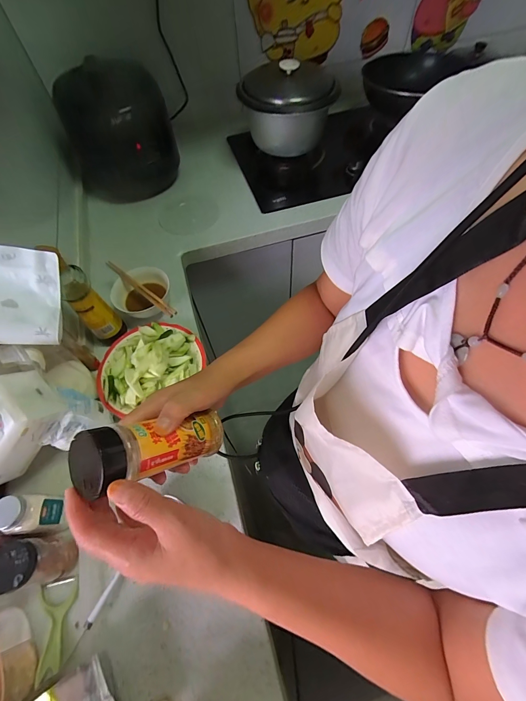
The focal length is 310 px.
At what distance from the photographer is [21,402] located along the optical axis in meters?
0.437

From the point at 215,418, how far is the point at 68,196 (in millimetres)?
994

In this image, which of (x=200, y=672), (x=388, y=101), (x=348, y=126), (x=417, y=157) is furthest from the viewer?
(x=348, y=126)

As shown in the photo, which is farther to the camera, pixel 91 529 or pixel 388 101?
pixel 388 101

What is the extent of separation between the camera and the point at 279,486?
17.21 inches

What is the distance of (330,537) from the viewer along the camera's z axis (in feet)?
1.328

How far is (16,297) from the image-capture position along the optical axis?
0.452 metres

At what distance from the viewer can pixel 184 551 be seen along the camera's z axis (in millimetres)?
212

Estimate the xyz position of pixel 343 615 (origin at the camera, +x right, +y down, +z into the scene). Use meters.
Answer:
(0.060, 0.198, 0.231)

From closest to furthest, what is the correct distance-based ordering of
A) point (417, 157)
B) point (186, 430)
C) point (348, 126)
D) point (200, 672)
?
1. point (417, 157)
2. point (186, 430)
3. point (200, 672)
4. point (348, 126)

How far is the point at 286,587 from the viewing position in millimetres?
230

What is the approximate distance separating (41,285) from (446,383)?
53.1 cm

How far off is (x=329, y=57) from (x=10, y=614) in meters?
1.626

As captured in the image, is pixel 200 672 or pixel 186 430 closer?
pixel 186 430

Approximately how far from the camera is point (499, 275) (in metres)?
0.171

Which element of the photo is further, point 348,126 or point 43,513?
point 348,126

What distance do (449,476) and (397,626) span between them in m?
0.148

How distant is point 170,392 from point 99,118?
3.267 feet

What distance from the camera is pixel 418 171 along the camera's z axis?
0.212 metres

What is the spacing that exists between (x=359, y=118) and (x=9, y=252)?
1.259 metres

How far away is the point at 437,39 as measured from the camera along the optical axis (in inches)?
42.98

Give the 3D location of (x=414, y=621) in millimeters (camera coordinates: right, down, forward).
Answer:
(119, 213, 243)

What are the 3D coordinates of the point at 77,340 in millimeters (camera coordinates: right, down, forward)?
(-396, -21, 660)
